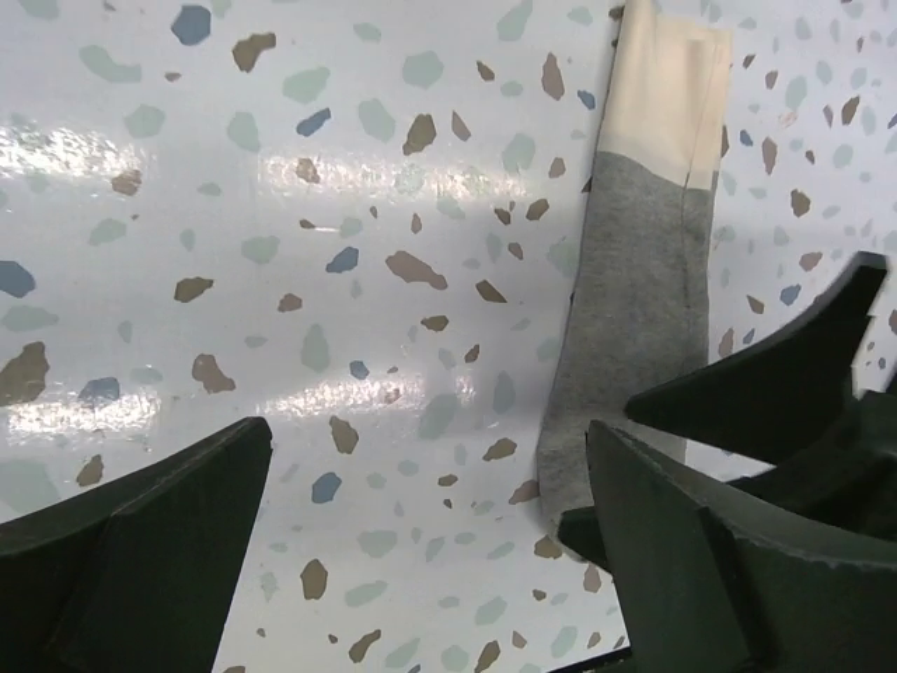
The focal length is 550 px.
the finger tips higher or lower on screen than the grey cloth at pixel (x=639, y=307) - Lower.
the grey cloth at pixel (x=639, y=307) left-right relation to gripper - Right.
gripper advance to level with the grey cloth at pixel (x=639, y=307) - 13.1cm.
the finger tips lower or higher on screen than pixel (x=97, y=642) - Higher.
